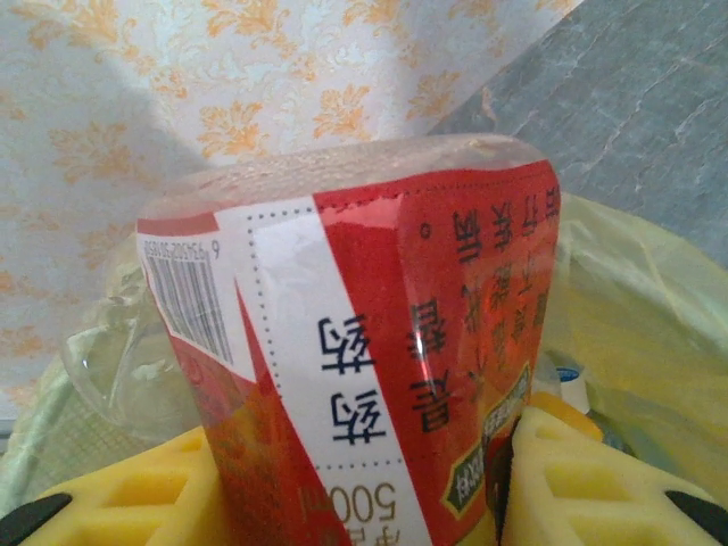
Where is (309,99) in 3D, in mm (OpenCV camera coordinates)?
(-38, -137, 350)

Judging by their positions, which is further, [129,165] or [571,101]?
[571,101]

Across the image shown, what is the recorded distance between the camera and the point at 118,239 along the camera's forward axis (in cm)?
36.7

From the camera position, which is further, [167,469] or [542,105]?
[542,105]

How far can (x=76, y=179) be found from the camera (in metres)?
0.308

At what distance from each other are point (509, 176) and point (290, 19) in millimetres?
284

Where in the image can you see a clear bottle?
[377, 341]

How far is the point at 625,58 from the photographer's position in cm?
37.6

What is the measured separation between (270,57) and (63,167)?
158 mm

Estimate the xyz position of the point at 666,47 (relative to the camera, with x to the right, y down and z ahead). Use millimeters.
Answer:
(253, -186, 364)

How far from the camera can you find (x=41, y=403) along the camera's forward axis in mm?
165

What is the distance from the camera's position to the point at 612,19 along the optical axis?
1.277ft

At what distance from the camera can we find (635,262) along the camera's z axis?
0.088m

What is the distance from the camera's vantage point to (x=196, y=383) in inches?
2.74

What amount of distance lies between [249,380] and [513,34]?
0.437m

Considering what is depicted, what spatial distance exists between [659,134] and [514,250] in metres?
0.370

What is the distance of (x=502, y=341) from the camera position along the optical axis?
7.0 centimetres
